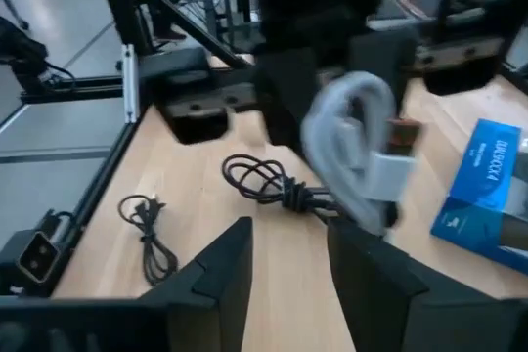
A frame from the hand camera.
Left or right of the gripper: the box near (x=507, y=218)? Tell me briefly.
Confirmed: right.

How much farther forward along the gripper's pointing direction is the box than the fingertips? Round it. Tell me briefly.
Roughly 0.18 meters ahead of the tips.

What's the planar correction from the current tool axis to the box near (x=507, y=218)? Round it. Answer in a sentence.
It's 0.22 meters to the right and 0.09 meters down.

